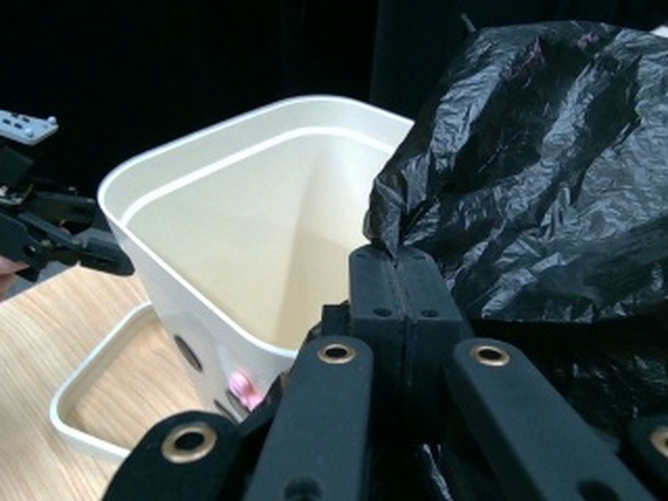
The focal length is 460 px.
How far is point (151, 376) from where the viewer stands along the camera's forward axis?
1.600 ft

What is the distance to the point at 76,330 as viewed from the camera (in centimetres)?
53.4

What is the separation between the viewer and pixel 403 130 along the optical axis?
284 millimetres

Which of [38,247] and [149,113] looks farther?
[149,113]

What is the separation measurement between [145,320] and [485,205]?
1.650ft

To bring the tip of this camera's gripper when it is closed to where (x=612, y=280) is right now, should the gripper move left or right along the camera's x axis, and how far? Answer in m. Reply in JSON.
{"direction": "right", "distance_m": 0.047}

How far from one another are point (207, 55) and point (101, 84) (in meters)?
0.327

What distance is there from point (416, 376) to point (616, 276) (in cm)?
5.2

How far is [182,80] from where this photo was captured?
1363 mm

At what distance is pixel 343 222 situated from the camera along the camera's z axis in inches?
13.03

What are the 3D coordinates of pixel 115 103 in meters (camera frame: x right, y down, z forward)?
(-0.598, -0.404, 1.257)

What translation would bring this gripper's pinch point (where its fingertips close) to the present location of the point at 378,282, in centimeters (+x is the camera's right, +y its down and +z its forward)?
(-0.3, 0.0, -2.1)

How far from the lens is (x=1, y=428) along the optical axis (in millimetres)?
445

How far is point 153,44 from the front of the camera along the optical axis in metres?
1.260

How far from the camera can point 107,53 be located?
3.892 feet

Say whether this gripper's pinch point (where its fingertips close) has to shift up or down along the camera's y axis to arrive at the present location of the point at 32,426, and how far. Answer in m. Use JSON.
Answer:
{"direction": "down", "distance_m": 0.165}

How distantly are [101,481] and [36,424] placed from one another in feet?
0.322

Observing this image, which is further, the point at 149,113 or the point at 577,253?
the point at 149,113

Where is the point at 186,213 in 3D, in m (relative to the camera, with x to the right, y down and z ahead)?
(-0.086, -0.022, 0.270)

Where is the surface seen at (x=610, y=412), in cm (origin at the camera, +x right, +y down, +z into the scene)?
(5.8, 3.4, 9.2)

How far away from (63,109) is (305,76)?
2.451 feet

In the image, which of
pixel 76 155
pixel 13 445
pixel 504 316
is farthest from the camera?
pixel 76 155

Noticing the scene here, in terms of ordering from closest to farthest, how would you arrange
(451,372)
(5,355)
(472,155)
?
(451,372) → (472,155) → (5,355)

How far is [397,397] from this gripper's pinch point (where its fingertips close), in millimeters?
37

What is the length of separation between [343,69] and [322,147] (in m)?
1.275

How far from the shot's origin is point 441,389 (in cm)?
7.6
